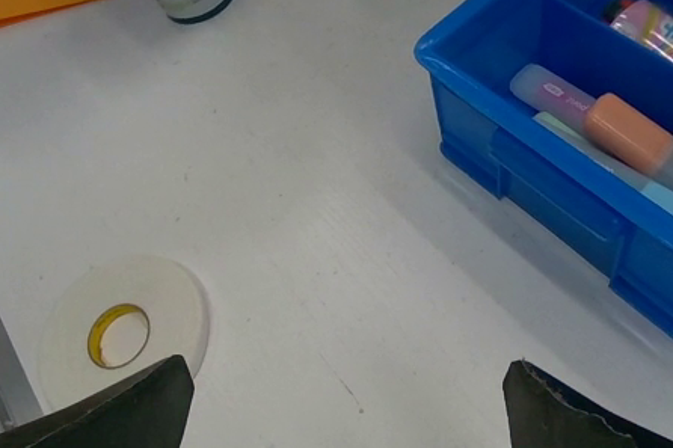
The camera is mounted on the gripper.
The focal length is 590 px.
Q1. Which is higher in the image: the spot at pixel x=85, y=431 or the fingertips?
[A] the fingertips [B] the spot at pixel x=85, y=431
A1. A

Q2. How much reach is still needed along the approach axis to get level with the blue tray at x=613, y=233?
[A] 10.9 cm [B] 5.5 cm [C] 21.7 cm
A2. A

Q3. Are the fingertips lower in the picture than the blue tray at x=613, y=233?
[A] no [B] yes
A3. B

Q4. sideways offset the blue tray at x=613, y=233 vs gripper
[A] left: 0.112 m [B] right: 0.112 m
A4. B

